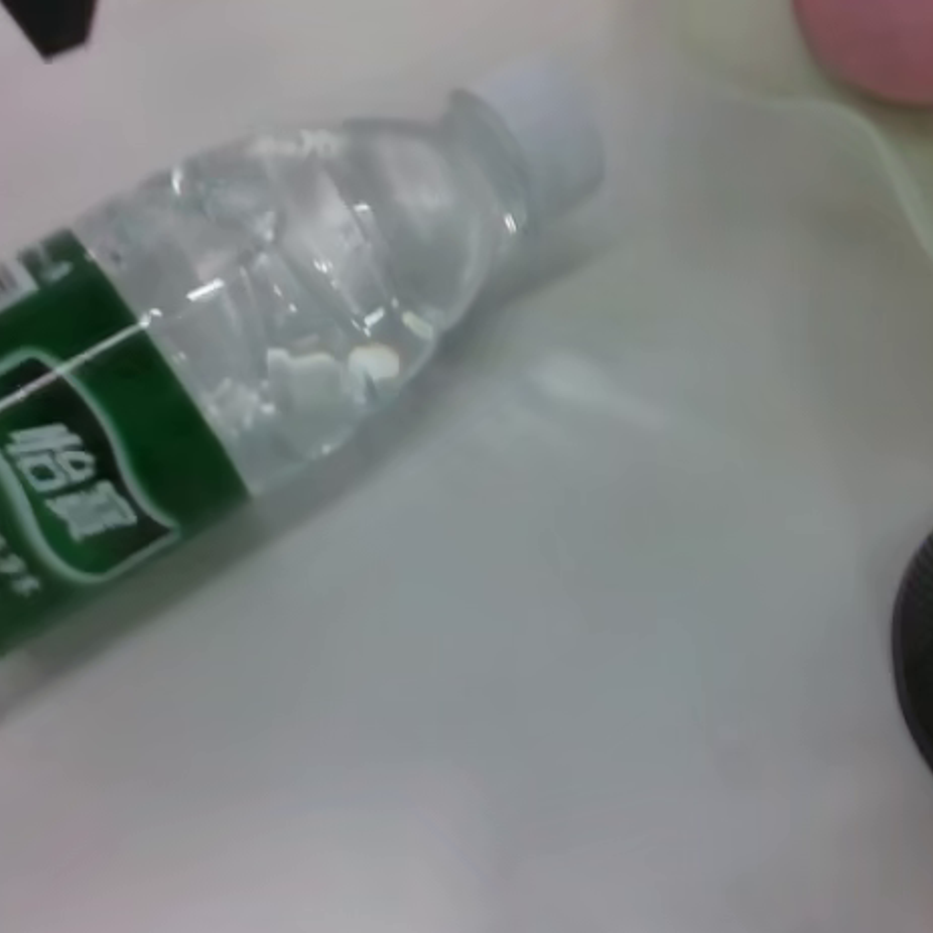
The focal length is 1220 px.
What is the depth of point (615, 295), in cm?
27.3
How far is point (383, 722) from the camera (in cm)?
23.3
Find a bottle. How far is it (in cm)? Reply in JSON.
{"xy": [121, 383], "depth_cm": 20.2}
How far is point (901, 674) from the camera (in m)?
0.232
